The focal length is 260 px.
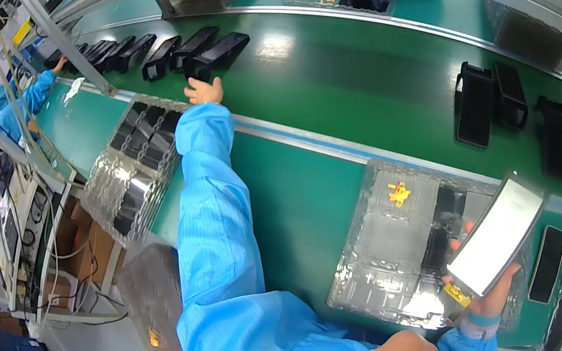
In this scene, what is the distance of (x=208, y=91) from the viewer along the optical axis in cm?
53.2

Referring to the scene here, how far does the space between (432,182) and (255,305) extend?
36.9 cm

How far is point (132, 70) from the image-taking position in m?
0.832

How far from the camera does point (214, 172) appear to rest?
384mm

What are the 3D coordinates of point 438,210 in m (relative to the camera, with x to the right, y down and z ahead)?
(0.274, 0.070, 0.391)

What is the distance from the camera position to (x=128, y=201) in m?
1.036

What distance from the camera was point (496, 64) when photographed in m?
0.473

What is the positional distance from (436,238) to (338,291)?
0.190 m

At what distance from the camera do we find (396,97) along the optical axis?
94.5 cm

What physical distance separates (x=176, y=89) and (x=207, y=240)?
0.585m

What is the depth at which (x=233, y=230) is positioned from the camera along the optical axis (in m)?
0.327

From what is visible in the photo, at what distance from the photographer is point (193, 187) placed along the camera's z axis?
0.366 m

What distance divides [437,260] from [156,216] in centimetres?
58.9

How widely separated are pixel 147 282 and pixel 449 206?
90.4 centimetres

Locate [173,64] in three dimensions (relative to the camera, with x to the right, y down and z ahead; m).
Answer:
(-0.353, -0.338, 0.714)

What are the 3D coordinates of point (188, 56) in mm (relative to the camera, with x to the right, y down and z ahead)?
(-292, -352, 691)

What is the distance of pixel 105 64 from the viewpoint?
0.887 m
